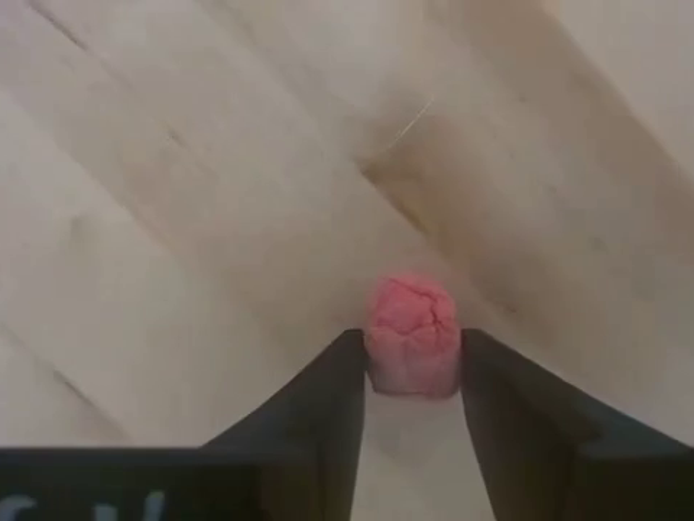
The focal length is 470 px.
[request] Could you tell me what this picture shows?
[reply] Two dark gripper fingers are holding a small, wrinkled pinkish-red object above a pale wooden surface.
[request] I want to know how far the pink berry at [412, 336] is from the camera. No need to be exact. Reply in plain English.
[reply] Seen from the camera, the pink berry at [412, 336] lies at a depth of 10 centimetres.
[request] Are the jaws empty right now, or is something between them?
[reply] There is something between the jaws.
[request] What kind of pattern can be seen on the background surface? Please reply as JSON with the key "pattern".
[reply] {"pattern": "wood grain"}
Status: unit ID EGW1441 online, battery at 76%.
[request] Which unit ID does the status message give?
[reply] The unit ID is EGW1441.
